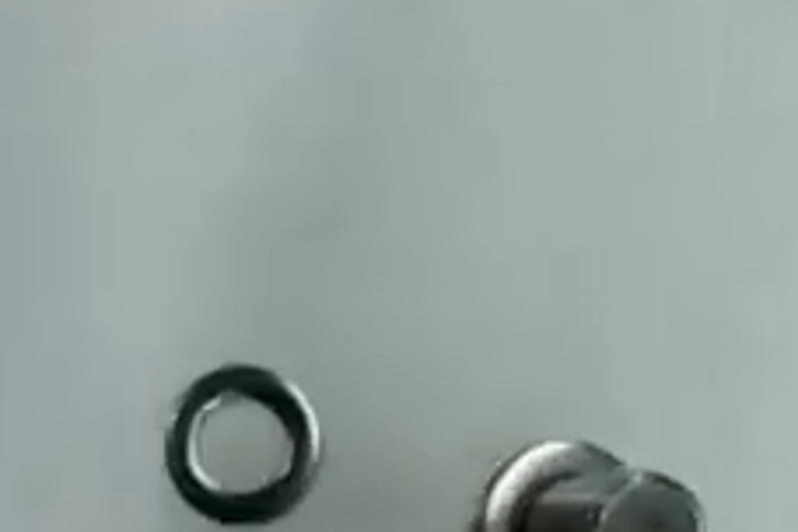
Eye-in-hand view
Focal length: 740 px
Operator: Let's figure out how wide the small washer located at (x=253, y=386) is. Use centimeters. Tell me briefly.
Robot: Edge to edge, the small washer located at (x=253, y=386) spans 3.4cm.
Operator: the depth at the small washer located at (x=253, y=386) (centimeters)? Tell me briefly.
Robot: In camera coordinates, the small washer located at (x=253, y=386) has a depth of 16.3cm.
